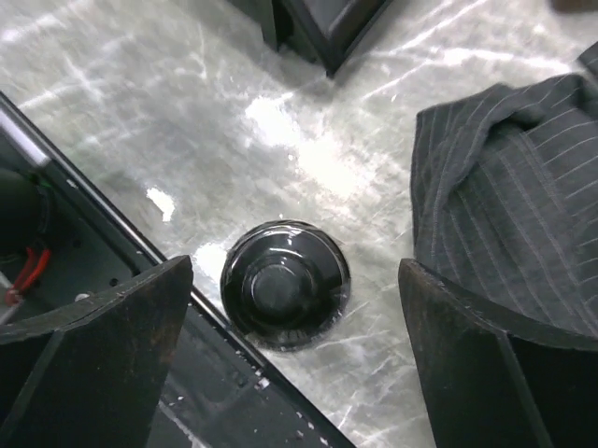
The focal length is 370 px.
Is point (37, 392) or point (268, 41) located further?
point (268, 41)

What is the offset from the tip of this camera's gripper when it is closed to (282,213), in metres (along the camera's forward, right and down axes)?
(0.121, -0.012, -0.025)

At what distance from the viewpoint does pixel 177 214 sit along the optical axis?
27.3cm

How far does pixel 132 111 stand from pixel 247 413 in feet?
0.786

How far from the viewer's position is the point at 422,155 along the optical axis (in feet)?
0.844

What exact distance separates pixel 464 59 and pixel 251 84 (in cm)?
16.3

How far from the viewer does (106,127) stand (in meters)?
0.280

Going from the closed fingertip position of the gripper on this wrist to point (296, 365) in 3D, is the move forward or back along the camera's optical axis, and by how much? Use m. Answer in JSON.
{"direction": "forward", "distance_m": 0.112}

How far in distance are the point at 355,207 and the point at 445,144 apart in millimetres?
75

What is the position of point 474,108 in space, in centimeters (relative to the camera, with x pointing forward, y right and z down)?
(22.5, 10.3, -7.0)

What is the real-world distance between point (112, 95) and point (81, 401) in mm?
264

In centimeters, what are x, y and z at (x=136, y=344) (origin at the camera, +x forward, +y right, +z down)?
(10.6, -4.9, 3.6)

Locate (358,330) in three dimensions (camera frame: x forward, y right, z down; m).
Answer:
(0.262, 0.037, 0.078)

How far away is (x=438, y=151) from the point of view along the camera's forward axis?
23.5 centimetres

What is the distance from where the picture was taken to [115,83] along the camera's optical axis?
0.282 meters

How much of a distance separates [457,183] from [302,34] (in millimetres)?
132

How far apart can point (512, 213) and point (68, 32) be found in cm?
35.0

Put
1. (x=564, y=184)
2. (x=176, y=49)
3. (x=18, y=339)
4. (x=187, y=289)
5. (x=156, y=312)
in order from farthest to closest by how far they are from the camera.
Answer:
(x=176, y=49)
(x=564, y=184)
(x=187, y=289)
(x=156, y=312)
(x=18, y=339)

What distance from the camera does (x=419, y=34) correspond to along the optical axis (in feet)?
0.917

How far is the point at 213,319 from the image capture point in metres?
0.265

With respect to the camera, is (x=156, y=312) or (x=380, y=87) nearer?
(x=156, y=312)

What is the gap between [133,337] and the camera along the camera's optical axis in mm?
103

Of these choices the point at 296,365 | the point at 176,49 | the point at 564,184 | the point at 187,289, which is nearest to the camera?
the point at 187,289

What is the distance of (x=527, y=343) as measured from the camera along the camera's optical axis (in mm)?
64

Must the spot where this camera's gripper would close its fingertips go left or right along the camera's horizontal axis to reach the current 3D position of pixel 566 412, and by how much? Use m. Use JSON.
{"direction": "right", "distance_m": 0.045}

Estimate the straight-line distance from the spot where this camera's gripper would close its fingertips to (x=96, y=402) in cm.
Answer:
8.1
